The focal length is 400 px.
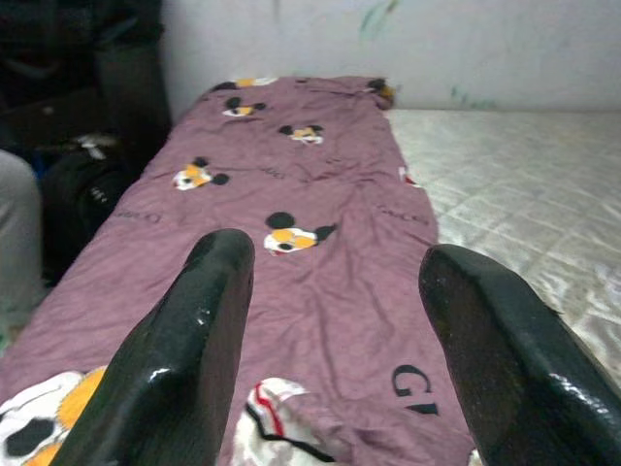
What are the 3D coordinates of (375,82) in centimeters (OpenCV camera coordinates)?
(20.6, -49.4, 128.8)

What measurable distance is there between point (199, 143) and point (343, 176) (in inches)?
15.67

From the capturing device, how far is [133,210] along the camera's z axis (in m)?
0.790

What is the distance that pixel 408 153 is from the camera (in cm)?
103.5

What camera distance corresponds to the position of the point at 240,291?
0.289ft

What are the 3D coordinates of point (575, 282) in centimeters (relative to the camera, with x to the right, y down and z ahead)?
(41.9, 7.7, 62.6)

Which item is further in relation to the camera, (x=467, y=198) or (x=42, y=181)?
(x=42, y=181)

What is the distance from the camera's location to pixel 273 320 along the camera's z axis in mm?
532

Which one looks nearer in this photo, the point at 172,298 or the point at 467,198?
the point at 172,298

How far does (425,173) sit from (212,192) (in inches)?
19.55

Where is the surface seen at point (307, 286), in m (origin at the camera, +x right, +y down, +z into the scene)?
(-0.008, 0.080, 0.588)

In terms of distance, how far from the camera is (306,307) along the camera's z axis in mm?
551

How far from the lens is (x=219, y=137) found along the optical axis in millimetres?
1041

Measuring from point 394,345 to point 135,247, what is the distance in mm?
463

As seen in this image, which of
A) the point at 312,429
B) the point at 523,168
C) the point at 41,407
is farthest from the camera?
the point at 523,168

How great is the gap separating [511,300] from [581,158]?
1.176 metres

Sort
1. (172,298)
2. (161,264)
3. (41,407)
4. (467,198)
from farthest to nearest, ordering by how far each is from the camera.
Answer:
1. (467,198)
2. (161,264)
3. (41,407)
4. (172,298)

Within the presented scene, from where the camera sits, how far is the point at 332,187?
32.97 inches

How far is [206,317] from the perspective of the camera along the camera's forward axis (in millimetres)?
64

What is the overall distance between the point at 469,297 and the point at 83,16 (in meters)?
1.087

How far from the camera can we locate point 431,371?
1.507 ft

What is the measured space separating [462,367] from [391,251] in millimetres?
583

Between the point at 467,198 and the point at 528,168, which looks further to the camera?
the point at 528,168
